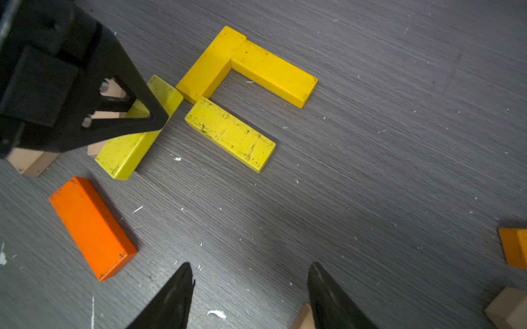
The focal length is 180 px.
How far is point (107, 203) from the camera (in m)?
0.178
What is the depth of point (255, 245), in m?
0.164
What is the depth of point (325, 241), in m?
0.162
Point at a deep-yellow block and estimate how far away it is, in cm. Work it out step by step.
Pixel: (211, 67)
Opposite edges: (186, 99), (239, 33)
Size in the image = sqrt((239 - 186)^2 + (99 - 33)^2) = 85 px
Actual size ≈ 9.3 cm
Distance from the camera = focal length * actual size / size in the image = 180 * 9.3 / 85 = 19.7 cm
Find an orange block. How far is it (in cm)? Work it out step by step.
Pixel: (107, 248)
Opposite edges: (63, 186), (120, 269)
Size in the image = sqrt((120 - 63)^2 + (269 - 186)^2) = 101 px
Actual size ≈ 9.0 cm
Distance from the camera = focal length * actual size / size in the image = 180 * 9.0 / 101 = 16.0 cm
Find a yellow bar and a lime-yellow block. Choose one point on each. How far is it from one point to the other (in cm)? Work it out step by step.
Yellow bar: at (262, 66), depth ≈ 19.4 cm
Lime-yellow block: at (247, 145), depth ≈ 17.3 cm
Gap across the image ≈ 8.1 cm
Depth gap = 19.4 - 17.3 = 2.1 cm
Total distance = sqrt(gap across the image^2 + depth gap^2) = sqrt(8.1^2 + 2.1^2) = 8.4 cm
